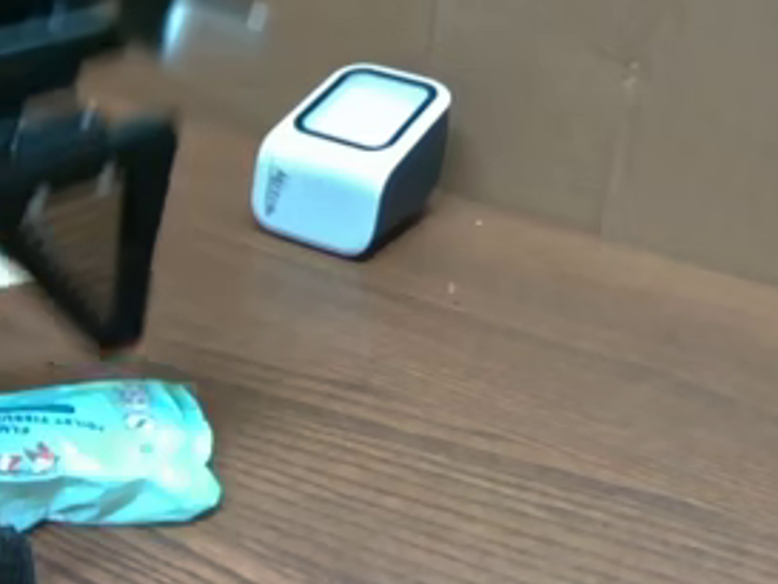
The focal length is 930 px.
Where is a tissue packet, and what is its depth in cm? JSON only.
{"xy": [84, 454], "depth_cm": 34.5}
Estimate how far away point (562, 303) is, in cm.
56.4
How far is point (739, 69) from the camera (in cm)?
59.3
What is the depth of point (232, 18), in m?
0.343
